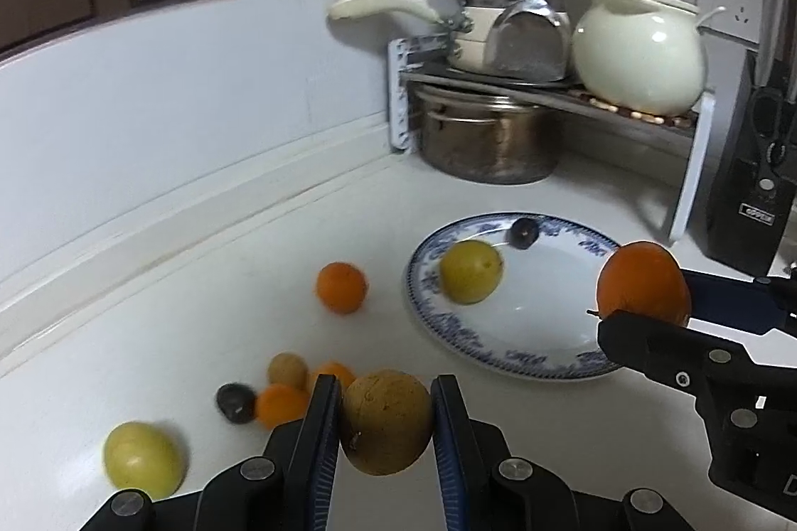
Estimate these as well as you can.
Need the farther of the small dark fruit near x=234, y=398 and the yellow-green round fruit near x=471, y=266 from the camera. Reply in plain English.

That would be the yellow-green round fruit.

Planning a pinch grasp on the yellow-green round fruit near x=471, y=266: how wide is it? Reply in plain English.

4.7 cm, roughly.

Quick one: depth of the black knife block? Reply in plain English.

Estimated at 33.3 cm.

